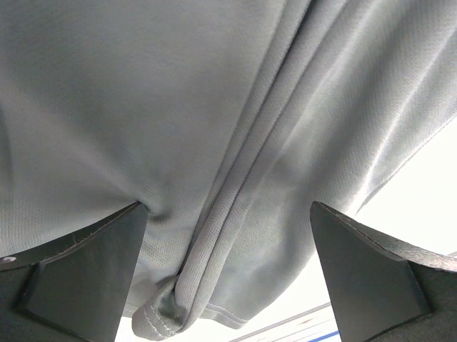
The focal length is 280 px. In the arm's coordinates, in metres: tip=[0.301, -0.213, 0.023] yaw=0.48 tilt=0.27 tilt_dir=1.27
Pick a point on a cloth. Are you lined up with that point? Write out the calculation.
Cloth: pixel (226, 114)
Where the gripper would land: (226, 209)
Offset right in the image ≈ 0.000 m
Offset up in the image ≈ 0.056 m
Image right, in the arm's axes = (cos(yaw), sin(yaw)) = (cos(0.48), sin(0.48)) = (0.887, 0.462)
Image up, in the arm's axes = (-sin(yaw), cos(yaw)) = (-0.462, 0.887)
Move = offset right · image right + offset up · image up = 0.000 · (0.887, 0.462) + 0.056 · (-0.462, 0.887) = (-0.026, 0.050) m
Target = tip + move = (0.301, -0.213) + (-0.026, 0.050) = (0.275, -0.163) m
Length of the move = √((-0.026)² + 0.050²) = 0.056 m
Lined up (within 0.02 m)? 0.056 ≥ 0.02, so no
